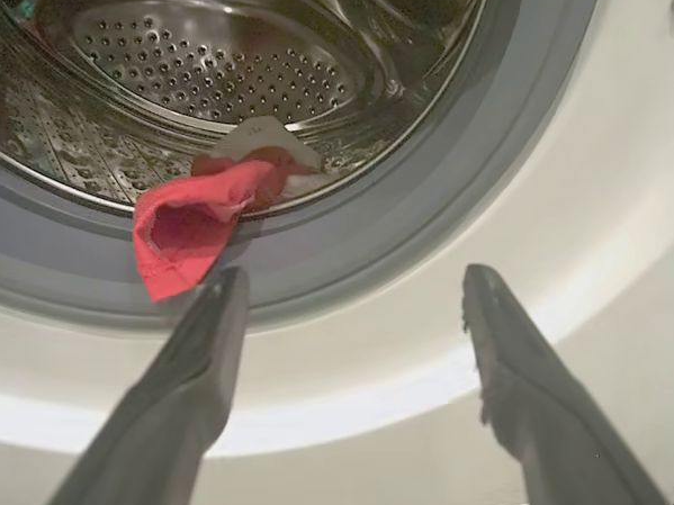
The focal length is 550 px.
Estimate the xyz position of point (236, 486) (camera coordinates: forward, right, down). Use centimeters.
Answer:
(34.3, -5.9, 13.9)

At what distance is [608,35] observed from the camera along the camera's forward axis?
0.630 feet

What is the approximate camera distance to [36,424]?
309 mm

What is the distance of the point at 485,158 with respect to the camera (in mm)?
222

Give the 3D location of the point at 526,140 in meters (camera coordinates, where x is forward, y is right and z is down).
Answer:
(0.220, 0.077, -0.046)

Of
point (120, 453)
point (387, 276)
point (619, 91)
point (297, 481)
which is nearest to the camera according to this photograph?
point (120, 453)

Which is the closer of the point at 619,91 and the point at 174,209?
the point at 619,91

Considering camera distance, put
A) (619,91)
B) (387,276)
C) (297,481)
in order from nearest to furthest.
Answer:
1. (619,91)
2. (387,276)
3. (297,481)

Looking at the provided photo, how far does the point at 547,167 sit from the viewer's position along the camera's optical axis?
22.8cm

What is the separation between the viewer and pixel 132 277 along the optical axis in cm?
27.3

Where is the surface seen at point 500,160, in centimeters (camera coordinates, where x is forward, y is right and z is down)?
(22.4, 6.8, -3.8)

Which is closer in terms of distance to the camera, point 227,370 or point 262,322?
point 227,370

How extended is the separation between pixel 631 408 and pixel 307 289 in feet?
0.652

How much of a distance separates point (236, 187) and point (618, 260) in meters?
0.185

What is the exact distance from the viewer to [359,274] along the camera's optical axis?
26.4cm

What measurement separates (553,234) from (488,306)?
0.574 ft

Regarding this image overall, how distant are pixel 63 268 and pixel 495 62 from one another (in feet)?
0.688

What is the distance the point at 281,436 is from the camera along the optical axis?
31.9 centimetres

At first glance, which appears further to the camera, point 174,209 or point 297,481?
point 297,481

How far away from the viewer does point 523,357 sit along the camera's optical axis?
8.0 centimetres

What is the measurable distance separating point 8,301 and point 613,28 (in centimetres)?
28.3

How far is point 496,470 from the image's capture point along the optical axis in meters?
0.345
